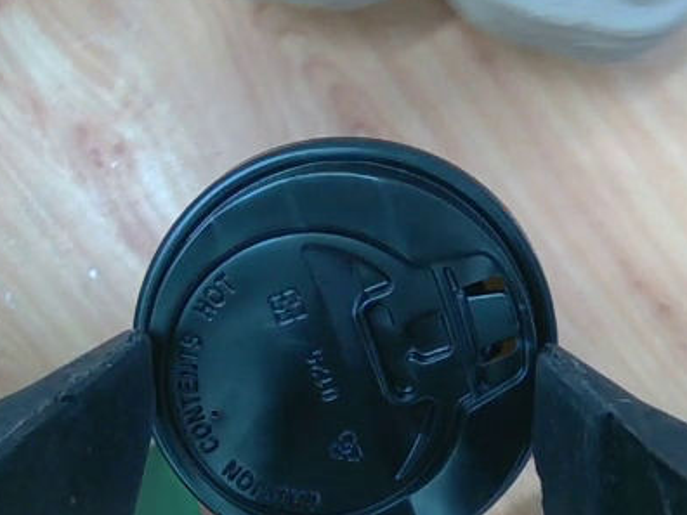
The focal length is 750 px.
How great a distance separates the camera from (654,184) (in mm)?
346

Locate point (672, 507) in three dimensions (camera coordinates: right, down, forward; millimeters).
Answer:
(34, 26, 74)

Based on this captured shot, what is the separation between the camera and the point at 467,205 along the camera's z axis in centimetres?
14.0

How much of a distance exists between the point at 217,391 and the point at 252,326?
0.048 ft

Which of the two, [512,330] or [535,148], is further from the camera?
[535,148]

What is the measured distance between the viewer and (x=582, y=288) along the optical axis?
34.5 cm

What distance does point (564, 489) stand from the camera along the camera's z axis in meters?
0.117

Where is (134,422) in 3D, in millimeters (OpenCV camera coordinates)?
(-37, 30, 135)

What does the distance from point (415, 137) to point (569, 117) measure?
0.241ft

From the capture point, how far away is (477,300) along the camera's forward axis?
5.52 inches

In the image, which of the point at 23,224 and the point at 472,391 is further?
the point at 23,224

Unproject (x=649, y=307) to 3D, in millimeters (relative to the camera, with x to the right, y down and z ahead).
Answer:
(145, 24, 345)

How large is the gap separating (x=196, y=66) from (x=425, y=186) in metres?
0.235

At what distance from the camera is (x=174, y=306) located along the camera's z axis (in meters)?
0.146

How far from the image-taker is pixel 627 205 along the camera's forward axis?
345 mm

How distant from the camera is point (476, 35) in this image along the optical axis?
0.347 m

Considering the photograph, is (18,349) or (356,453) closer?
(356,453)

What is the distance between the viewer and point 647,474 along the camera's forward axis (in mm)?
81

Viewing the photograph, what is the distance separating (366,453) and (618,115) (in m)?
0.259

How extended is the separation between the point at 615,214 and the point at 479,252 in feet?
0.758

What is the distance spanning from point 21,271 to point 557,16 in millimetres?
256
